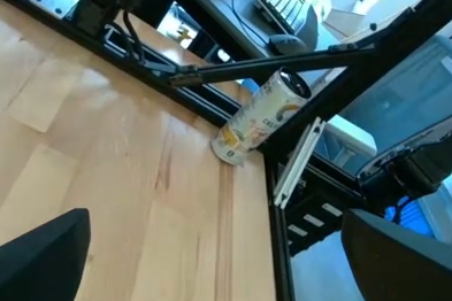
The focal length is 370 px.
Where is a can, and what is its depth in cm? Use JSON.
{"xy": [283, 95], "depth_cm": 47.3}
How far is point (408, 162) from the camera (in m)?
0.651
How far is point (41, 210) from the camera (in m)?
0.351
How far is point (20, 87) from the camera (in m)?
0.427
